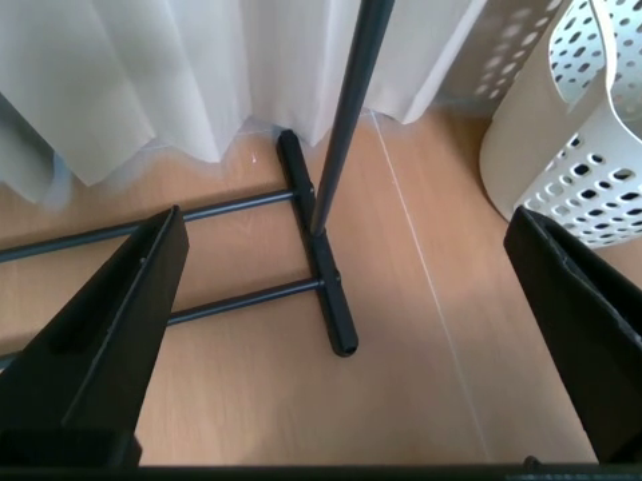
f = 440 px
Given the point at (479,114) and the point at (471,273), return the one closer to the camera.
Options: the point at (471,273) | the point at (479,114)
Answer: the point at (471,273)
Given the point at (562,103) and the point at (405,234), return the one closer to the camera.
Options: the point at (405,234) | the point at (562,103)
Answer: the point at (562,103)
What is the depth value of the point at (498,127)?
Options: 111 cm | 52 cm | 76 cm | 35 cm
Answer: 76 cm
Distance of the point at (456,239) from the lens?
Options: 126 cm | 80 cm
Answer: 80 cm
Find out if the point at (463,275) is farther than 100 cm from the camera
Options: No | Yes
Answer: No
